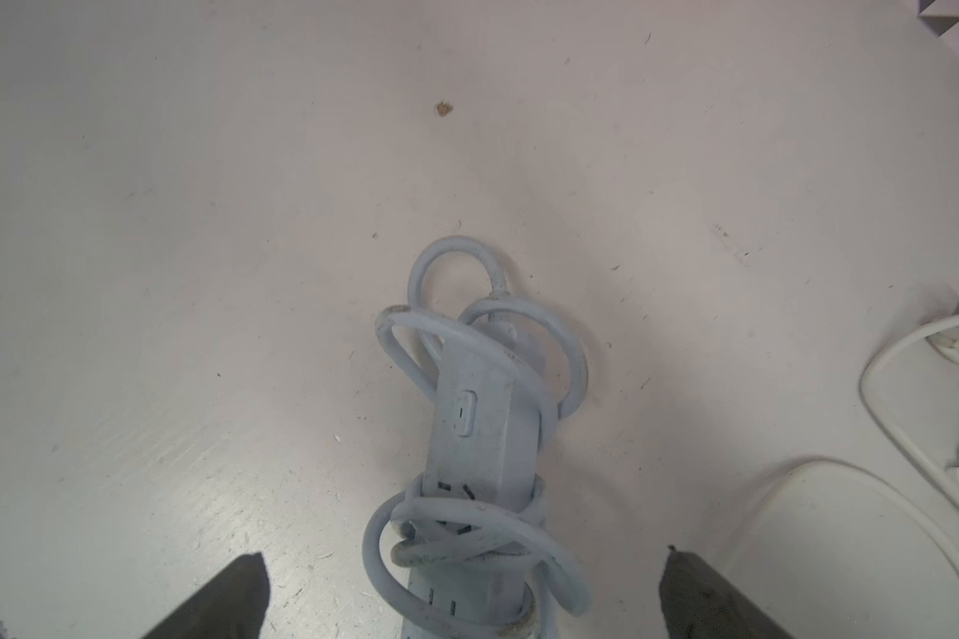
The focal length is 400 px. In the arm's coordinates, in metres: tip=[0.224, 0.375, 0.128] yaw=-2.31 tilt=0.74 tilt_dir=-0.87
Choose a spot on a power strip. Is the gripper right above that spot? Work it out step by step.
Power strip: pixel (466, 514)
Spot straight below the gripper: (423, 527)
Error right in the picture: about 0.014 m
Error up in the picture: about 0.005 m
Picture right, in the arm's axes = (cos(yaw), sin(yaw)) = (cos(-2.31), sin(-2.31)) = (-0.674, -0.739)
Picture up, in the arm's axes = (-sin(yaw), cos(yaw)) = (0.739, -0.674)
Move = error right * picture right + error up * picture up = 0.014 * (-0.674, -0.739) + 0.005 * (0.739, -0.674) = (-0.006, -0.014) m
New position = tip + move = (0.224, 0.375) + (-0.006, -0.014) = (0.218, 0.361) m
Distance to move = sqrt((-0.006)^2 + (-0.014)^2) = 0.015 m
Lined up (within 0.02 m)? 0.015 < 0.02, so yes
